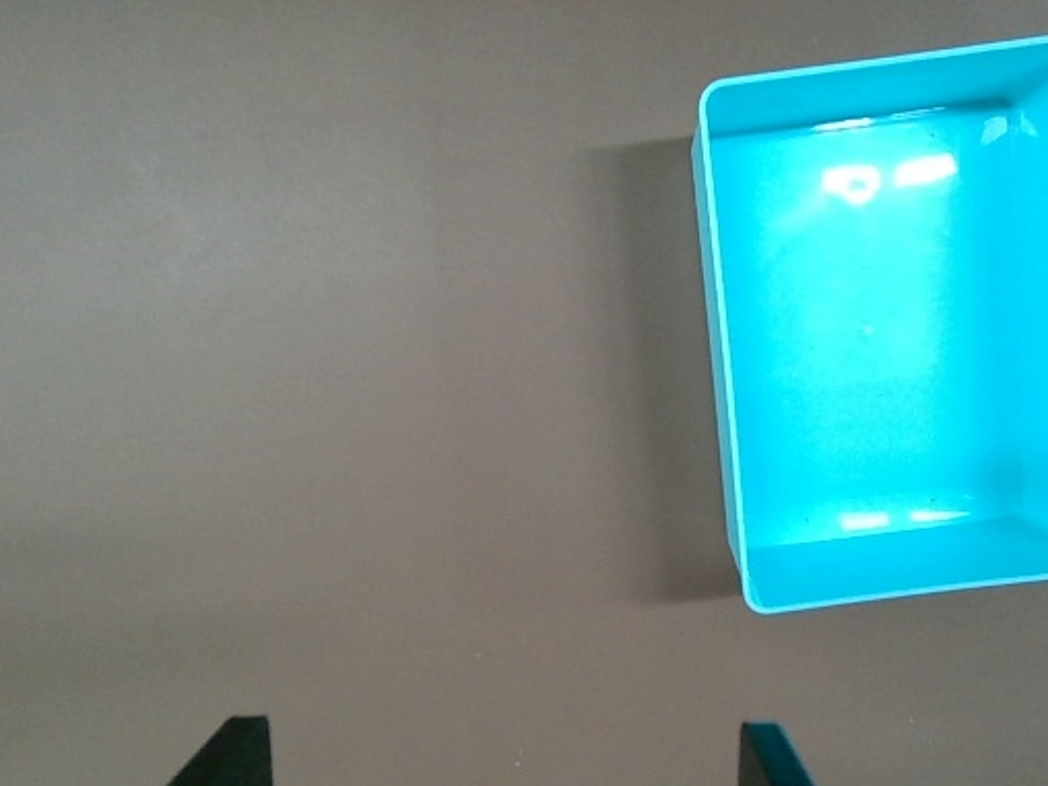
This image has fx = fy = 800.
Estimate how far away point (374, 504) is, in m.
0.598
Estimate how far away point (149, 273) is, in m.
0.572
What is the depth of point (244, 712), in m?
0.627
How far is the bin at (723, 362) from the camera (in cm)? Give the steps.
Physical size ≈ 32.5 cm
Opposite edges: (904, 56), (954, 588)
Size in pixels = √((954 − 904)² + (588 − 56)²) = 534 px
Distance from the camera = focal length × physical size ÷ size in pixels = 800 × 32.5 ÷ 534 = 48.7 cm
